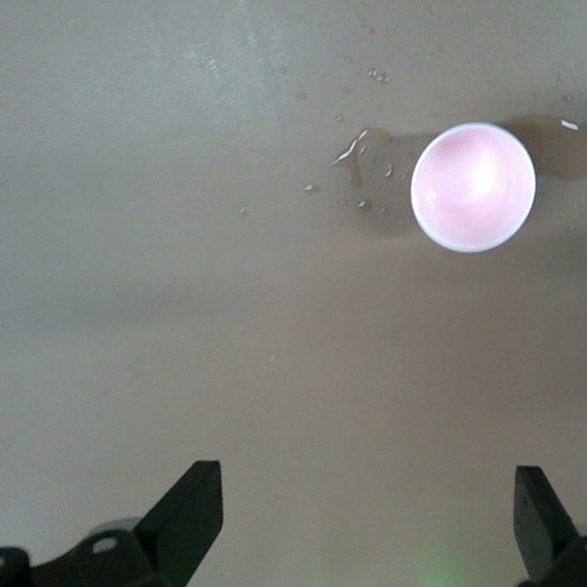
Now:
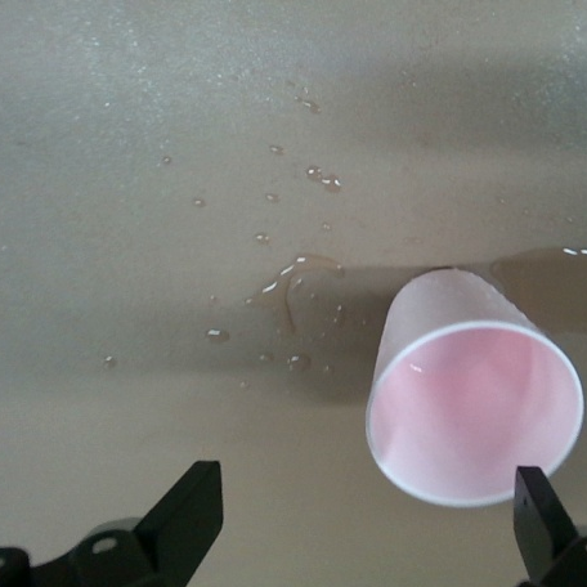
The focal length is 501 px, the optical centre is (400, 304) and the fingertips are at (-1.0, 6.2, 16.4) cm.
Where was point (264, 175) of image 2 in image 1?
[341, 76]
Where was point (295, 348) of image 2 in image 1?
[362, 195]
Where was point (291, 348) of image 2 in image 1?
[360, 196]
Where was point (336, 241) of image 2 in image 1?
[387, 118]
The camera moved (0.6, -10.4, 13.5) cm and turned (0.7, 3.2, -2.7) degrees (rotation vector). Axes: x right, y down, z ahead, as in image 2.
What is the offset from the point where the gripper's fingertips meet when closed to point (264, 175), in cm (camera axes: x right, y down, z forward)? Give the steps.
In image 1: (341, 76)
Lens distortion: small
With the camera's turn undone = (341, 76) rotated by (-0.7, -3.2, 2.7) degrees = (324, 78)
Shift in y = 78 - 175 = -97 px
Pixels from centre = 78 - 304 = -226 px
Depth = (focal length * move down - pixels from centre * move ahead) / shift = (501 * (-10.4) - (-226) * 13.5) / (-97) = (-5210.4 - (-3051)) / (-97) = -2159.4 / (-97) = 22.3 cm
Right of the camera = (x - centre x) * depth / focal length = (264 - 400) * 22.3 / 501 = -6.1 cm
Down from the camera = (y - centre y) * depth / focal length = (175 - 304) * 22.3 / 501 = -5.7 cm
Offset = (right, down, depth) - fingertips = (-6.1, -5.7, 22.3) - (-1.0, 6.2, 16.4) = (-5.1, -11.9, 5.9) cm
Between the fingers? no
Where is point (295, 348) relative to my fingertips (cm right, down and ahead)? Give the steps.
In image 1: (362, 195)
Lens distortion: small
With the camera's turn undone = (362, 195) rotated by (-0.7, -3.2, 2.7) degrees = (339, 198)
Shift in y = 198 - 348 = -150 px
Pixels from centre = 198 - 304 = -106 px
Depth = (focal length * move down - pixels from centre * move ahead) / shift = (501 * (-10.4) - (-106) * 13.5) / (-150) = (-5210.4 - (-1431)) / (-150) = -3779.4 / (-150) = 25.2 cm
Right of the camera = (x - centre x) * depth / focal length = (295 - 400) * 25.2 / 501 = -5.3 cm
Down from the camera = (y - centre y) * depth / focal length = (348 - 304) * 25.2 / 501 = 2.2 cm
Offset = (right, down, depth) - fingertips = (-5.3, 2.2, 25.2) - (-1.0, 6.2, 16.4) = (-4.3, -4.0, 8.8) cm
Between the fingers? no
